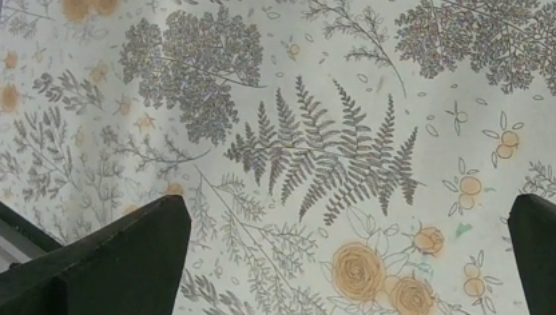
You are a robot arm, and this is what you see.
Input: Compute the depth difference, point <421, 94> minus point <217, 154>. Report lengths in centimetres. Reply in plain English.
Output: -10.3cm, approximately.
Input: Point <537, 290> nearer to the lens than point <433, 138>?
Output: yes
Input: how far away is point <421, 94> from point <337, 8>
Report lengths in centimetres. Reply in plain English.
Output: 8.5cm or so.
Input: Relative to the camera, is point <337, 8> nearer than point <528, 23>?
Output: no
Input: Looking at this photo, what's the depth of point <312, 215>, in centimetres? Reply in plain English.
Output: Its depth is about 40.5cm.
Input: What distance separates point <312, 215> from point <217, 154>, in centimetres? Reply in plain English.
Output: My estimate is 9.6cm.
